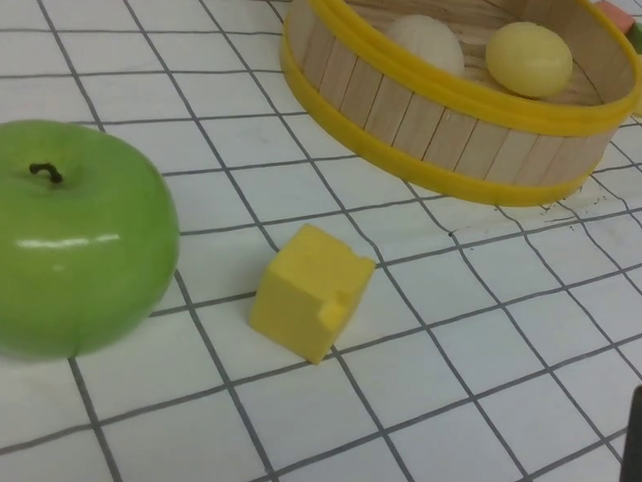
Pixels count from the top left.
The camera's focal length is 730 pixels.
Depth reading at the spot at (587,195)?
[A] 21.2 cm
[B] 94.1 cm
[C] 44.7 cm
[C]
The spot at (484,104) is how far from the spot at (587,195)?
[A] 23.5 cm
[B] 12.4 cm
[C] 44.5 cm
[D] 84.3 cm
[B]
Tell me the distance from the camera to the spot at (484,104).
[A] 11.7 cm
[B] 25.0 cm
[C] 17.1 cm
[D] 36.6 cm
[D]
What's the spatial distance between the spot at (446,107) and the spot at (111,324)?
[A] 37.1 cm
[B] 20.2 cm
[C] 68.1 cm
[D] 124.8 cm
[B]
